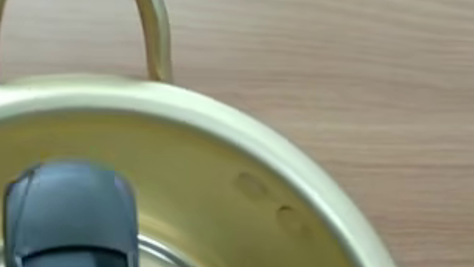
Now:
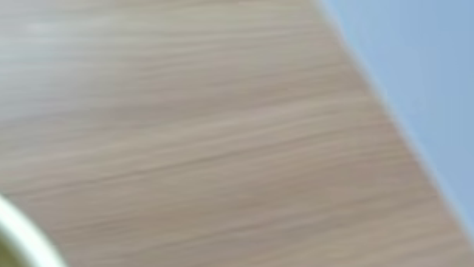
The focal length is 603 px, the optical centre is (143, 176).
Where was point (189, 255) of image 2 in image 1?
out of view
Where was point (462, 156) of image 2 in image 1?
out of view
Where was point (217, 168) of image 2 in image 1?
out of view
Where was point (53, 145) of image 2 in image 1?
[322, 112]
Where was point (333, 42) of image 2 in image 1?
out of view
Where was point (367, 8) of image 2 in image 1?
out of view
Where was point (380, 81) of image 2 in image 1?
out of view
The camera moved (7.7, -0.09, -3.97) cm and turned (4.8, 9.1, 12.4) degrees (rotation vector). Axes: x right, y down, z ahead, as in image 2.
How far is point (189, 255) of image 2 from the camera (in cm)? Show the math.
Same point in image 1: out of view, so can't triangulate
Depth ~ 29.4 cm
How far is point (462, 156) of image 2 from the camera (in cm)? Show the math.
Same point in image 1: out of view, so can't triangulate
Depth ~ 33.2 cm
